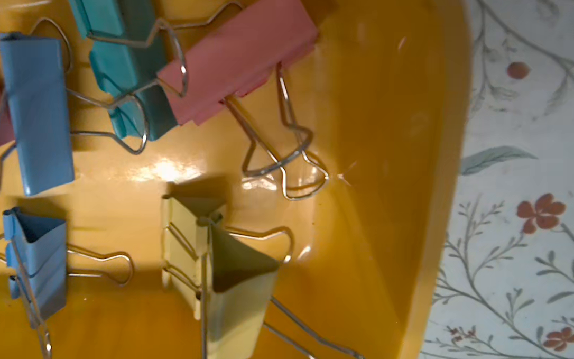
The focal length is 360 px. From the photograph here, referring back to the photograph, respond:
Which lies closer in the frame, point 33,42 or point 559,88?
point 33,42

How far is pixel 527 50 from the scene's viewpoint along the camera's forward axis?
0.153 m

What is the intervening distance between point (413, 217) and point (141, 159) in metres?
0.104

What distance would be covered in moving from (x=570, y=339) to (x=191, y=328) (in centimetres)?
19.6

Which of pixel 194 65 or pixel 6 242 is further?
pixel 6 242

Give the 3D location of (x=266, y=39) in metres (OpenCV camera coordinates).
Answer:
(-0.008, -0.041, 0.113)

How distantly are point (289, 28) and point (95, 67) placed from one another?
0.231 ft

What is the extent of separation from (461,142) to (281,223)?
9.1cm

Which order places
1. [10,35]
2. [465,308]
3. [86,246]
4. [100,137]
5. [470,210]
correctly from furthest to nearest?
[465,308], [470,210], [86,246], [100,137], [10,35]

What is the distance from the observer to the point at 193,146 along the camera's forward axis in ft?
0.474

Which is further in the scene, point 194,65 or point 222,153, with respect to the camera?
point 222,153

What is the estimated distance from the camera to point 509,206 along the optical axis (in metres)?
0.182

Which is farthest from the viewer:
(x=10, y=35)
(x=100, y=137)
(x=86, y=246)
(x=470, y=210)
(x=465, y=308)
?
(x=465, y=308)

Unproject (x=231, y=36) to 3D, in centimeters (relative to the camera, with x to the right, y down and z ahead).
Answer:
(-1.8, -4.2, 11.1)

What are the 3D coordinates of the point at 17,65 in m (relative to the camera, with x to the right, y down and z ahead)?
(-0.086, -0.034, 0.098)

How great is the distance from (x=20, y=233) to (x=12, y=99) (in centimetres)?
6.3

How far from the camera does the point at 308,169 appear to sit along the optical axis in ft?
0.512

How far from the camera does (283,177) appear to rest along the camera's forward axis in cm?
15.5

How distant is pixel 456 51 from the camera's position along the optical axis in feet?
0.265

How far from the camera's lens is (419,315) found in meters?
0.108

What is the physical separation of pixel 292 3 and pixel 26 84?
0.292ft

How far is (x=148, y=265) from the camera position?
6.53 inches

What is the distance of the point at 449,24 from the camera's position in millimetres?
78
